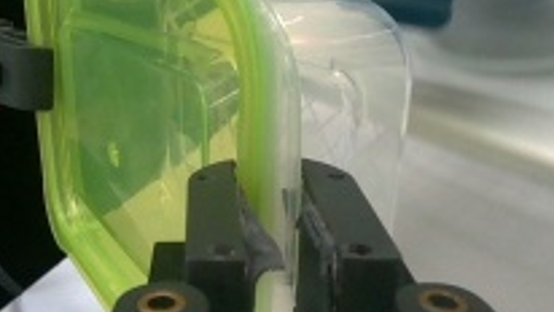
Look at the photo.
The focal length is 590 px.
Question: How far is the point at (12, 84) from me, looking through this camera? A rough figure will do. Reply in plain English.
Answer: 20 cm.

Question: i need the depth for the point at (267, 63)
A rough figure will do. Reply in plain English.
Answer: 10 cm.

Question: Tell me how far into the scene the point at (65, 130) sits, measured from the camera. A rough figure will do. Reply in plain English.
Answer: Maybe 22 cm.

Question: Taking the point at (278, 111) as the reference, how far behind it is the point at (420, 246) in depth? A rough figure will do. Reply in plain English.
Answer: Around 33 cm deeper.

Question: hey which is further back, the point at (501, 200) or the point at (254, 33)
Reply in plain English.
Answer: It's the point at (501, 200).

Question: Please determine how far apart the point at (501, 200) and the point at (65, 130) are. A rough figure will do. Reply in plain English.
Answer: About 32 cm, straight-line.

